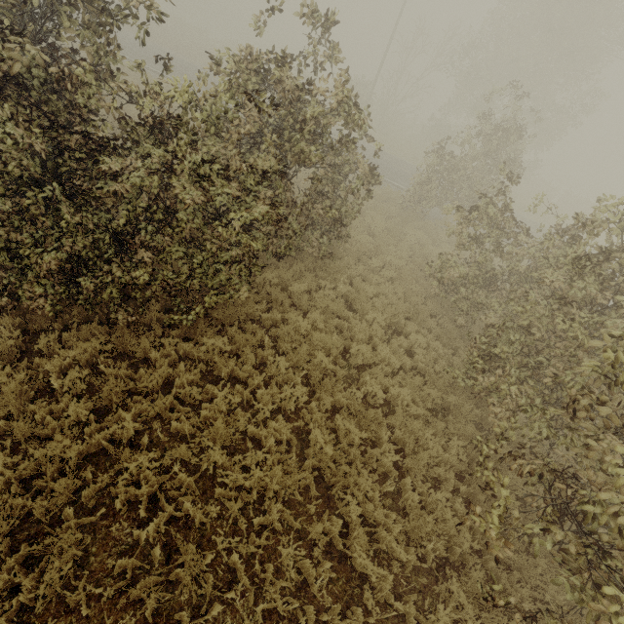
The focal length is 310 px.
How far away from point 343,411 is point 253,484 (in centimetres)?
229

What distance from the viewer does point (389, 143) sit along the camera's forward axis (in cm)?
2750

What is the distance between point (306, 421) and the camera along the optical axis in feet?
20.5

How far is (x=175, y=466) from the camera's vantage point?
4.78 meters

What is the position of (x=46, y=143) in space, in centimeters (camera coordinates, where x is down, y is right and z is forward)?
(-231, -366, 429)

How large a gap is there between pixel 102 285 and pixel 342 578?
20.0 feet

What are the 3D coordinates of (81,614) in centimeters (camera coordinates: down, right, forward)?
(352, -268, 363)

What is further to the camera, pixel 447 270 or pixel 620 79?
pixel 620 79

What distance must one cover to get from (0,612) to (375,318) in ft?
27.7

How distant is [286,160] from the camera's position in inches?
273

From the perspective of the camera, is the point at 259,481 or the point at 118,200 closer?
the point at 259,481

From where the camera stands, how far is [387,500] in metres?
5.46

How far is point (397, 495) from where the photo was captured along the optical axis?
574 cm

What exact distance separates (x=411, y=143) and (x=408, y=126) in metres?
10.4

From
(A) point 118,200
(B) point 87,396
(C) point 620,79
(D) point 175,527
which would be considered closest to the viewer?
(D) point 175,527

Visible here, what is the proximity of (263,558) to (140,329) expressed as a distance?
4.47 m

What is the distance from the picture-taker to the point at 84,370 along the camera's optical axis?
5621 mm

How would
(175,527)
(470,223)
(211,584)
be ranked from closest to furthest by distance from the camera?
(211,584)
(175,527)
(470,223)

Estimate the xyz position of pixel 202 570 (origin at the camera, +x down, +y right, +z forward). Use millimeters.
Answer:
(3494, -1480, 4211)

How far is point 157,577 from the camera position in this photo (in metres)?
3.81

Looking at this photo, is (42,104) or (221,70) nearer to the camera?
(42,104)

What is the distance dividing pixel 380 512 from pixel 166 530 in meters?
3.30

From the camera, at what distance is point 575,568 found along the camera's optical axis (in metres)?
3.86
